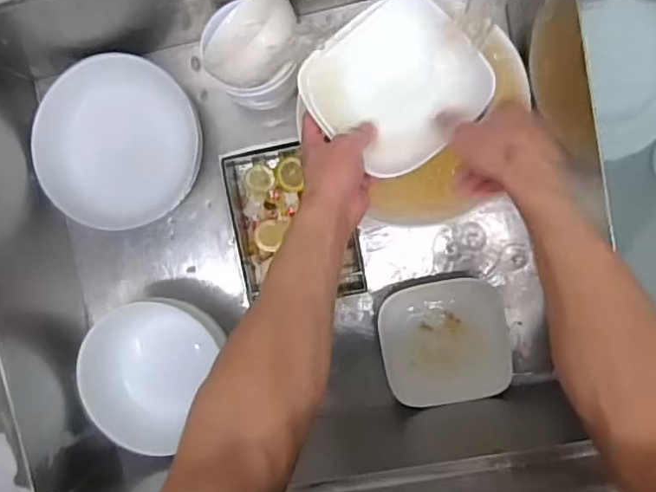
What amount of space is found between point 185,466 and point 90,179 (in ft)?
1.59

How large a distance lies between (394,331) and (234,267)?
0.22m

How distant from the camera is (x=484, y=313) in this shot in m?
0.74

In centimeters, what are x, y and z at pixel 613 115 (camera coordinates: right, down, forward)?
(35.1, -16.0, 75.8)

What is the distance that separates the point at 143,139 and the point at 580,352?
0.56m

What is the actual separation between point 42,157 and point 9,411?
0.31 m

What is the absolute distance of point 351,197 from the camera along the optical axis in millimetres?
561

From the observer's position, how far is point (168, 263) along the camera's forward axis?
76.9cm

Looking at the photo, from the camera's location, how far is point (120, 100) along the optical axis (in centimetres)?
71.9

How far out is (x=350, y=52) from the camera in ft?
1.96

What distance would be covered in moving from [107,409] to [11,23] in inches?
17.63

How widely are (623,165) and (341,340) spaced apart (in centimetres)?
42.6

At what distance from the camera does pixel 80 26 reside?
676 mm

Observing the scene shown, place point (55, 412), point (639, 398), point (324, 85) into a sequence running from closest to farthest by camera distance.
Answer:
point (639, 398)
point (324, 85)
point (55, 412)

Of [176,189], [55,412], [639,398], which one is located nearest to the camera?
[639,398]

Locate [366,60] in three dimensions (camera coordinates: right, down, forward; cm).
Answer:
(3.7, -18.4, 60.0)

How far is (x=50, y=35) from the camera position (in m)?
0.66

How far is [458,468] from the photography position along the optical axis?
0.58m

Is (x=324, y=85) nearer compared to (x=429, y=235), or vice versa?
(x=324, y=85)

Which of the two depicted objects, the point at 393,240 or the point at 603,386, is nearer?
the point at 603,386

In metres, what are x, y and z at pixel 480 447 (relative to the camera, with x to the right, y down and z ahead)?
(0.179, 0.238, 0.693)

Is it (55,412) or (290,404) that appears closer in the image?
(290,404)

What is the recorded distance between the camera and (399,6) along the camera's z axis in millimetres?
593
